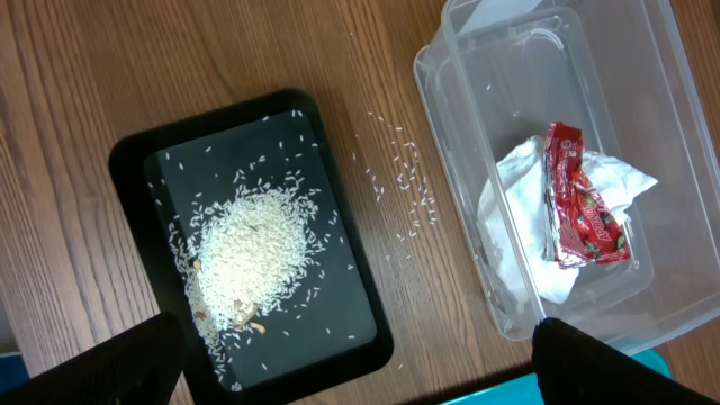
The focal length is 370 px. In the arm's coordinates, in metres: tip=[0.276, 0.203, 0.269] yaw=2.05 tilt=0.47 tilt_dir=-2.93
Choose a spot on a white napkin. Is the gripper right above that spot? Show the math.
White napkin: at (621, 181)
Going straight down, the gripper lands at: (323, 235)
Error right in the picture ~ 0.279 m
Error up in the picture ~ 0.057 m
Picture right, in the arm's axes = (cos(yaw), sin(yaw)) = (cos(2.05), sin(2.05)) = (-0.461, 0.887)
Picture up, in the arm's axes = (-sin(yaw), cos(yaw)) = (-0.887, -0.461)
Move = error right * picture right + error up * picture up = 0.279 * (-0.461, 0.887) + 0.057 * (-0.887, -0.461) = (-0.179, 0.221) m
Goal = tip + move = (0.276, 0.203) + (-0.179, 0.221) = (0.097, 0.424) m
Distance to move = sqrt((-0.179)**2 + 0.221**2) = 0.284 m
Lined up (within 0.02 m)? 0.284 >= 0.02, so no
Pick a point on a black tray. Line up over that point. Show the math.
Black tray: at (290, 366)
Going straight down, the gripper lands at: (323, 235)
Error right in the picture ~ -0.031 m
Error up in the picture ~ -0.131 m
Picture right, in the arm's axes = (cos(yaw), sin(yaw)) = (cos(2.05), sin(2.05)) = (-0.461, 0.887)
Picture up, in the arm's axes = (-sin(yaw), cos(yaw)) = (-0.887, -0.461)
Move = error right * picture right + error up * picture up = -0.031 * (-0.461, 0.887) + (-0.131) * (-0.887, -0.461) = (0.130, 0.033) m
Goal = tip + move = (0.276, 0.203) + (0.130, 0.033) = (0.406, 0.236) m
Distance to move = sqrt(0.130**2 + 0.033**2) = 0.134 m
Lined up already (within 0.02 m)? 0.134 >= 0.02, so no
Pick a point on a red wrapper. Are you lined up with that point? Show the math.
Red wrapper: at (586, 237)
Going straight down, the gripper lands at: (323, 235)
Error right in the picture ~ 0.237 m
Error up in the picture ~ 0.004 m
Picture right, in the arm's axes = (cos(yaw), sin(yaw)) = (cos(2.05), sin(2.05)) = (-0.461, 0.887)
Picture up, in the arm's axes = (-sin(yaw), cos(yaw)) = (-0.887, -0.461)
Move = error right * picture right + error up * picture up = 0.237 * (-0.461, 0.887) + 0.004 * (-0.887, -0.461) = (-0.113, 0.208) m
Goal = tip + move = (0.276, 0.203) + (-0.113, 0.208) = (0.163, 0.411) m
Distance to move = sqrt((-0.113)**2 + 0.208**2) = 0.237 m
Lined up (within 0.02 m)? 0.237 >= 0.02, so no
